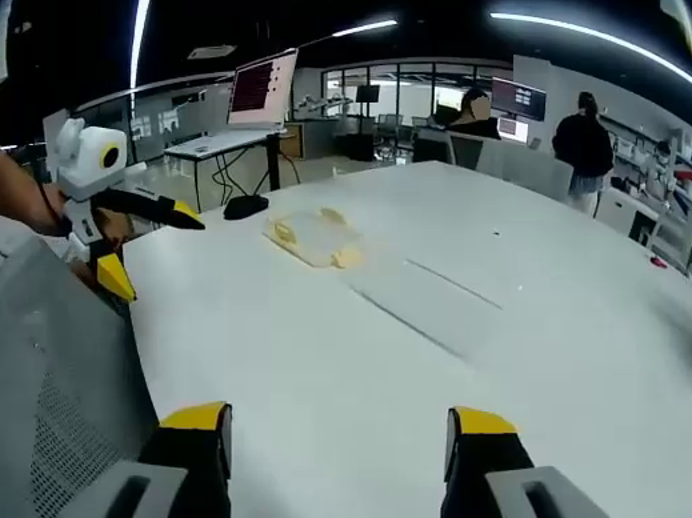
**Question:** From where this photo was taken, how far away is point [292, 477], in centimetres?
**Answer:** About 14.8 centimetres from the camera.

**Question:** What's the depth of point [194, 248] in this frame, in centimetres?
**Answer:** The depth is 43.2 centimetres.

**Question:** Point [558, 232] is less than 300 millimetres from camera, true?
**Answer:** No

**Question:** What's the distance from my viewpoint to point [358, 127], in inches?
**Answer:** Approximately 191.3 inches.

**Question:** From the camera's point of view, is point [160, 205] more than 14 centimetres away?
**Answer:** Yes

